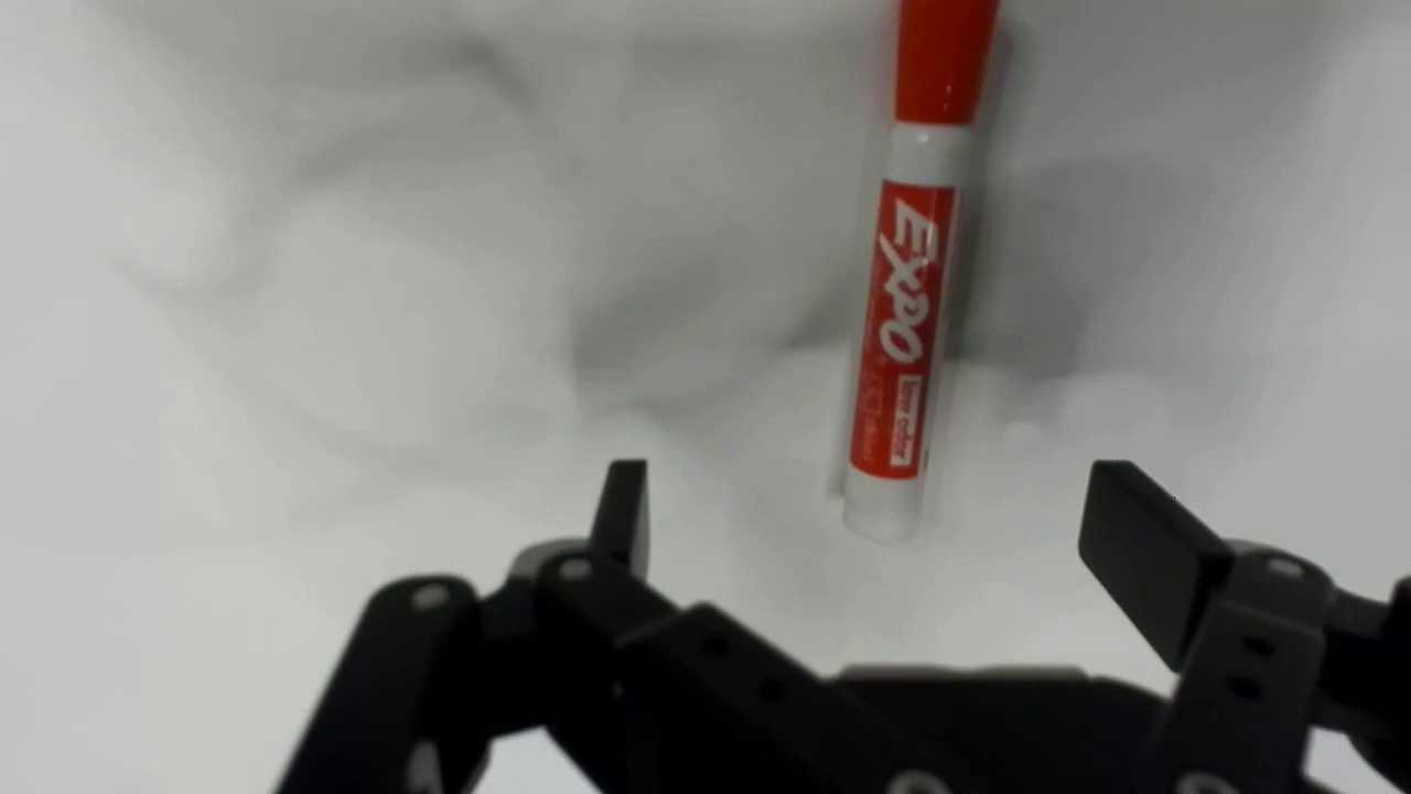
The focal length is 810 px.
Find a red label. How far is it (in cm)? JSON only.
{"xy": [918, 207], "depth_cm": 16.3}
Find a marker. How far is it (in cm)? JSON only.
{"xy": [898, 444], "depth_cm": 18.1}
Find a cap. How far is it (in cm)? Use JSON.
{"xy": [938, 75], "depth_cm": 15.5}
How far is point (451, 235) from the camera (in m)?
0.186
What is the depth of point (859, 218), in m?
0.179
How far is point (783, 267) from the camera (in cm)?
18.4
